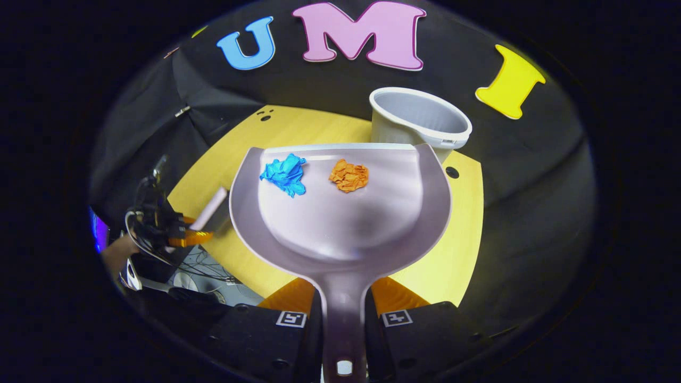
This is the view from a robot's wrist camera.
Input: Distance of the crumpled blue scrap from the lens? Give it in centimetres.
Output: 16.2
Input: Range to the spot at pixel (273, 110)? Give it in centimetres.
Output: 66.3
Input: What is the true 3D distance from the spot at pixel (264, 163) to the spot at pixel (304, 173)? Give it in centimetres.
Output: 5.2
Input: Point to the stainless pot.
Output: Stainless pot not visible.
Input: Where in the image can you see the yellow desktop?
Output: (463, 223)
